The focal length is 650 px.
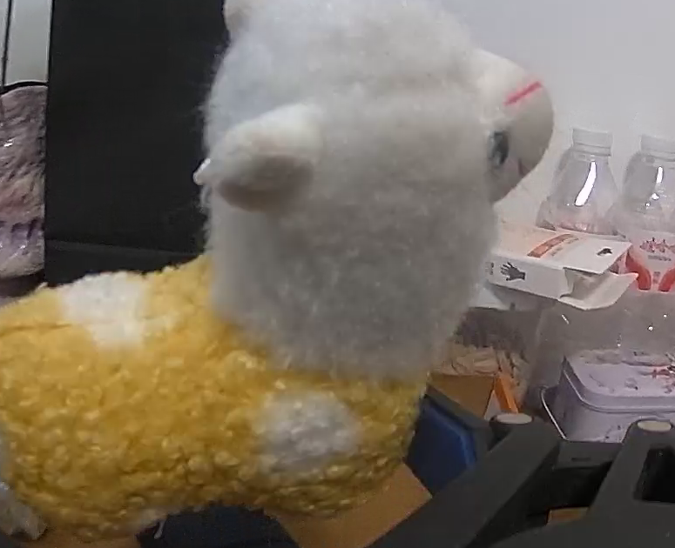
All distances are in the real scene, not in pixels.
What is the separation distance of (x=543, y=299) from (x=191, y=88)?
0.886 feet

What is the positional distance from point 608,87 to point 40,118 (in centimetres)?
45.1

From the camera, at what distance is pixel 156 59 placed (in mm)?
402

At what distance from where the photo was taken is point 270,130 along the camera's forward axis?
0.080 meters

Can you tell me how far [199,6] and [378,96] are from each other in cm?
35.5

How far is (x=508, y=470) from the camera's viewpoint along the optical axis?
0.083 meters

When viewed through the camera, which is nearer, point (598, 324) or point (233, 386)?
point (233, 386)

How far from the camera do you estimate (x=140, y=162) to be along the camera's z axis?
0.421 m

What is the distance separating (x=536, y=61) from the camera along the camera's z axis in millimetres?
483

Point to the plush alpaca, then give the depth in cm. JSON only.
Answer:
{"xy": [240, 340], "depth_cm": 10.3}

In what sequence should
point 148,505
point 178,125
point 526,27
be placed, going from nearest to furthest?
point 148,505 < point 178,125 < point 526,27

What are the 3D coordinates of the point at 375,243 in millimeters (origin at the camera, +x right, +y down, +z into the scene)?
(5, -4, 91)

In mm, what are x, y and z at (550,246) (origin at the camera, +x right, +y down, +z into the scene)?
(144, -16, 419)

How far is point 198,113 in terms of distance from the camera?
408 mm

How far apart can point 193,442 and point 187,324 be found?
20mm

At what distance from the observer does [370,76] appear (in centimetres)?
8.2

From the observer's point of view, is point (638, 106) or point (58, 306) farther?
point (638, 106)

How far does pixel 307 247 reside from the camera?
0.090 meters
